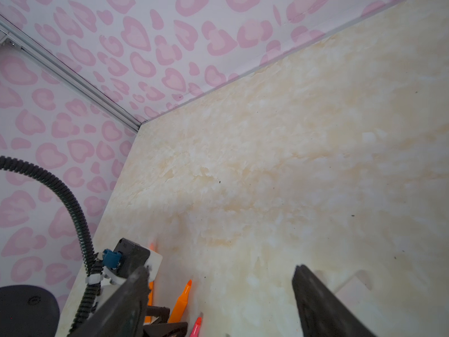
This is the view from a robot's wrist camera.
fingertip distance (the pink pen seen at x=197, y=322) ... 8.1 in
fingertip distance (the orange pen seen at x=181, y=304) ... 8.9 in
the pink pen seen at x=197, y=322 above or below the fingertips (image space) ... below
